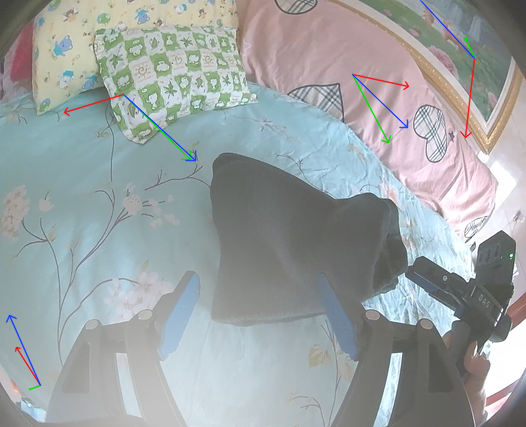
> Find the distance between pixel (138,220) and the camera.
I'd say 6.9 inches.
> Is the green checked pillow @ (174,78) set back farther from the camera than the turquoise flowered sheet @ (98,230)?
Yes
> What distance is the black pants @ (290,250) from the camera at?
Looks like 5.9 inches.
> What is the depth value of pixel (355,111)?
Its depth is about 18.2 inches.
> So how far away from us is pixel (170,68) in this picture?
9.5 inches from the camera.
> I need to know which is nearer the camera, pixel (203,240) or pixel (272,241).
Closer: pixel (272,241)
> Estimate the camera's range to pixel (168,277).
Roughly 6.2 inches.
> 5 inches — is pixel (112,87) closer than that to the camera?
No
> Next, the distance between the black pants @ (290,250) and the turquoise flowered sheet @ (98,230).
They're about 6.9 inches apart.
